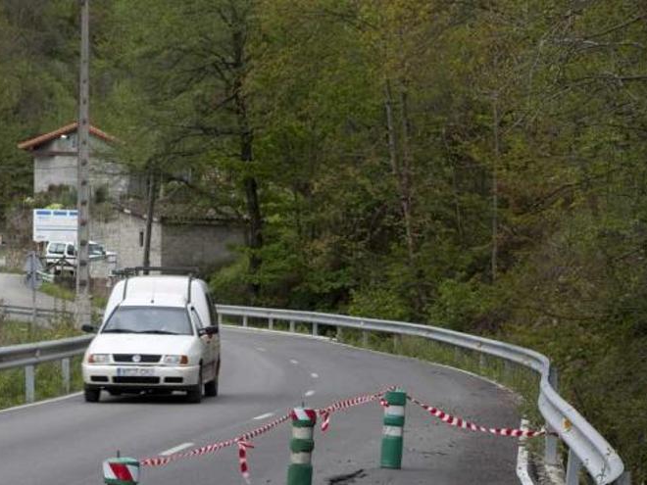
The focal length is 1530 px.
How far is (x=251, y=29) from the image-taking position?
184 feet

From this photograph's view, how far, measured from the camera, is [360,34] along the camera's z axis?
150 ft

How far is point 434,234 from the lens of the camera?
158ft

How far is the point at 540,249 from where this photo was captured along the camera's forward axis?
3451 centimetres

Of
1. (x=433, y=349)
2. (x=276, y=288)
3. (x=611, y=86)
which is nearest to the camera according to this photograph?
(x=611, y=86)

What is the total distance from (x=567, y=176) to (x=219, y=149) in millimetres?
38693

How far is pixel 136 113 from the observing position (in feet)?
189

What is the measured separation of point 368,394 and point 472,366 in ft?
30.3

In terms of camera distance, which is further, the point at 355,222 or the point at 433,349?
the point at 355,222

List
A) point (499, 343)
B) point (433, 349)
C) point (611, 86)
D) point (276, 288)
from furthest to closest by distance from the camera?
point (276, 288), point (433, 349), point (499, 343), point (611, 86)

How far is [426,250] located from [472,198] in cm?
244

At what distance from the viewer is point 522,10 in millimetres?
18631

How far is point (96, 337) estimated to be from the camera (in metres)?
23.3

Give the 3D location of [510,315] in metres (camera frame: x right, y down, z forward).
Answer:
(4.75, 1.87, 39.01)

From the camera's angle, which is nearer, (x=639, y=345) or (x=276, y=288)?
(x=639, y=345)

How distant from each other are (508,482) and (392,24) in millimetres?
22766

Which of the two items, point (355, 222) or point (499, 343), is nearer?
point (499, 343)

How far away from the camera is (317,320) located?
160 feet

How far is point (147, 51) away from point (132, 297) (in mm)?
32443

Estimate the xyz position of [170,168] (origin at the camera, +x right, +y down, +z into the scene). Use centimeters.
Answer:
(-593, -288, 5911)

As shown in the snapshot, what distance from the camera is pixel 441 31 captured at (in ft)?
81.8

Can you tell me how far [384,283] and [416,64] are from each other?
15244 millimetres

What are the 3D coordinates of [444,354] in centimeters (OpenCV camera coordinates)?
(302, 279, 3827)
